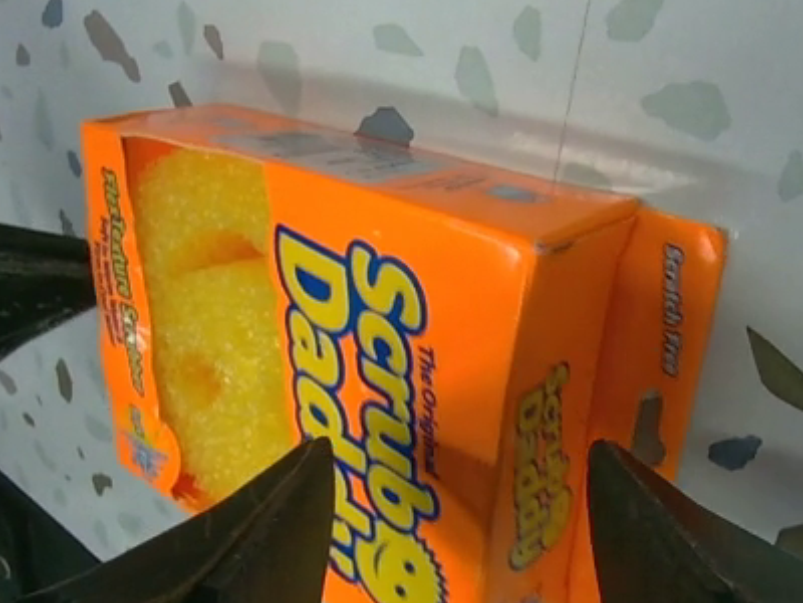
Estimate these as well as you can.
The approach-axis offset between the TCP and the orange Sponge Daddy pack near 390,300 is 0.021 m.
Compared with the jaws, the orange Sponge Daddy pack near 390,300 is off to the left.
